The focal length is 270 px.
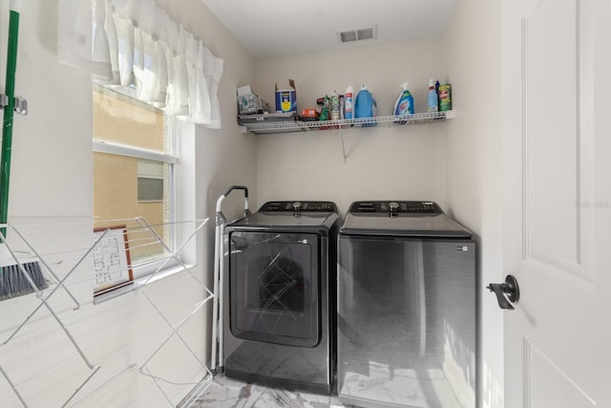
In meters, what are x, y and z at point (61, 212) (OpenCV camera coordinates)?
(-0.91, 0.03, 1.00)

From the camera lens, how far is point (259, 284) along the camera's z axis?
1743mm

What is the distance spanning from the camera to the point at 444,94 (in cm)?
200

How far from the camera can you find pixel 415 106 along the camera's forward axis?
7.67ft

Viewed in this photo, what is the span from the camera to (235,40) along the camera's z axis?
2.27 m

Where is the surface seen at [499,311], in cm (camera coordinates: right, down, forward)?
(85, 47, 118)

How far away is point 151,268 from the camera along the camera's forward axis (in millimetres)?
1534

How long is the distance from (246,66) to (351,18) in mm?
995

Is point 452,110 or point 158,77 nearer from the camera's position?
point 158,77

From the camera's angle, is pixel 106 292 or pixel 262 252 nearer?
pixel 106 292

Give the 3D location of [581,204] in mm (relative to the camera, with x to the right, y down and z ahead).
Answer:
(609, 0, 591)

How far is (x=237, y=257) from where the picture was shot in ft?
5.80

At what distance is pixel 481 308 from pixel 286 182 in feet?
5.93

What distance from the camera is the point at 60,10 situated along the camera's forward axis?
958 millimetres

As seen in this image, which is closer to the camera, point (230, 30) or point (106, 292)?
point (106, 292)

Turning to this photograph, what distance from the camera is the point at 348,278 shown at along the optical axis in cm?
156

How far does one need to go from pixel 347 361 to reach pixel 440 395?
0.51 meters

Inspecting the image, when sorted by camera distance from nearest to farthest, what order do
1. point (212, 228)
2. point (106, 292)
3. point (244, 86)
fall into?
point (106, 292), point (212, 228), point (244, 86)

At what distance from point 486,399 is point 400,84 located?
227 centimetres

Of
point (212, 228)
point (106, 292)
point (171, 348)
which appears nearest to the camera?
point (106, 292)

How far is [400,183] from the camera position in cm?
238

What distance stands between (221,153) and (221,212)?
1.62 ft

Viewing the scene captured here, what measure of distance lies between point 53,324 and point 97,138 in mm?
801
